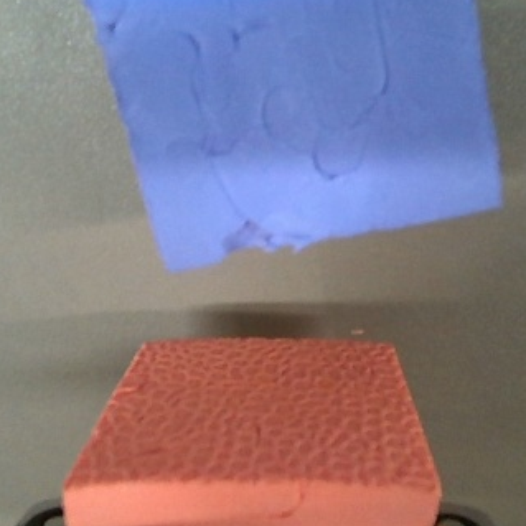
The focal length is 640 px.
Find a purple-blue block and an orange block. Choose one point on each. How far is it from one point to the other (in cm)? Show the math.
Purple-blue block: at (286, 20), depth ≈ 10.2 cm
Orange block: at (253, 485), depth ≈ 9.5 cm
Difference across the image ≈ 7.2 cm
Depth difference = 10.2 - 9.5 = 0.7 cm
Distance = √(difference across the image² + depth difference²) = √(7.2² + 0.7²) = 7.2 cm
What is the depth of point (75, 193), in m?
0.171
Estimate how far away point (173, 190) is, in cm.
10.9
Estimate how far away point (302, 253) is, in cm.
17.6
